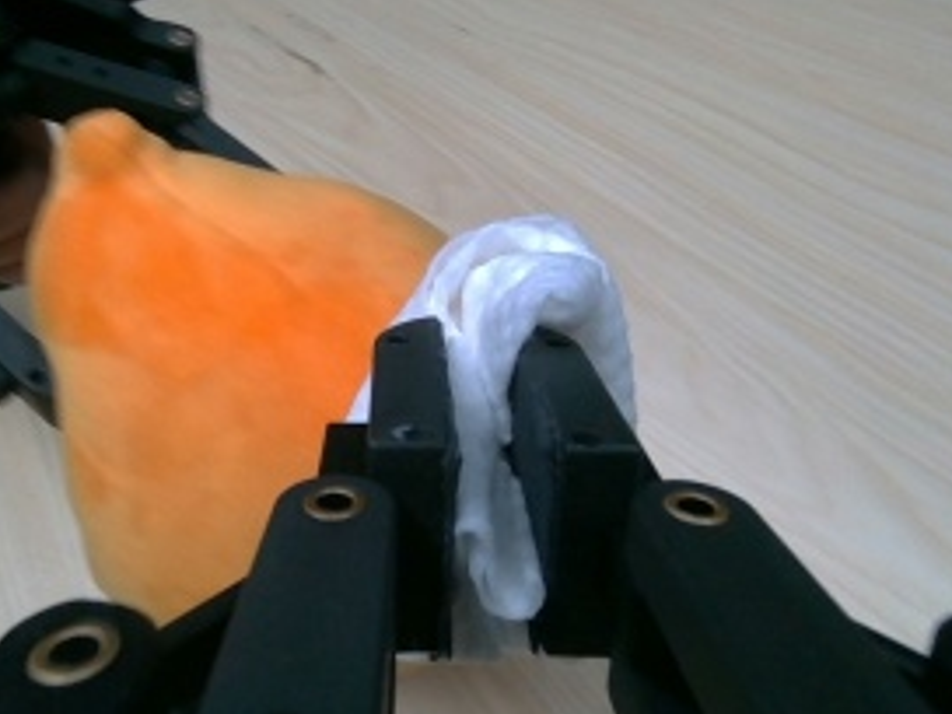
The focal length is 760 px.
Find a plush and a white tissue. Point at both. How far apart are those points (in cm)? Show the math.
Plush: at (222, 274), depth: about 12.6 cm
White tissue: at (516, 274), depth: about 9.5 cm
Offset across the image: about 4.4 cm
Depth offset = 12.6 - 9.5 = 3.1 cm
Straight-line distance = sqrt(offset across the image^2 + depth offset^2) = sqrt(4.4^2 + 3.1^2) = 5.4 cm
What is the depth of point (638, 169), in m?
0.33
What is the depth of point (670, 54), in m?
0.38
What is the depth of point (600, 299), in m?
0.10
